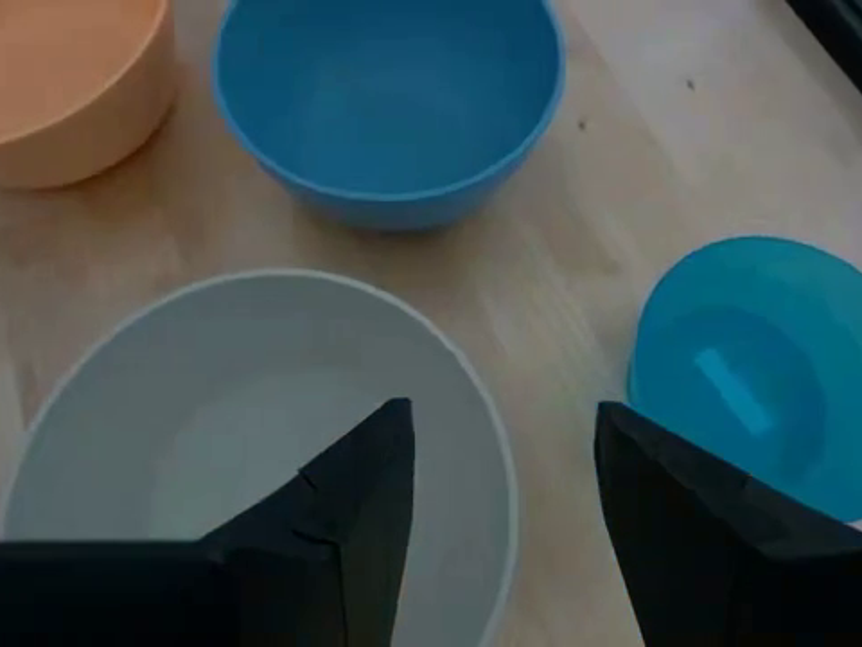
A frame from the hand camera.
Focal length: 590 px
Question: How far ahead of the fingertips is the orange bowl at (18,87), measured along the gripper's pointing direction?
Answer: 25.3 cm along the approach axis.

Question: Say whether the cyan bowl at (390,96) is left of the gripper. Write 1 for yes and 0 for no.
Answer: 1

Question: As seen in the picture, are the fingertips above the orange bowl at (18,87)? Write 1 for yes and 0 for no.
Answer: 0.

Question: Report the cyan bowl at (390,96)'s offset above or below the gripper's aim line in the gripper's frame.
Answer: The TCP, moving up or down in the gripper's own frame to center on the cyan bowl at (390,96), needs to go 6.1 cm up.

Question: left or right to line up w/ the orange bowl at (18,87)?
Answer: The orange bowl at (18,87)? left.

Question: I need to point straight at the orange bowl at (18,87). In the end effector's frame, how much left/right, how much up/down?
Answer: Move 24.7 cm to the left and 6.7 cm up.

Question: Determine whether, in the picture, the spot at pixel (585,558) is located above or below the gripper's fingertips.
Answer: In the picture, the spot at pixel (585,558) is below the gripper's fingertips.

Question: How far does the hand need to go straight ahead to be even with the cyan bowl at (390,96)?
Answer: 23.5 cm from the fingertips.

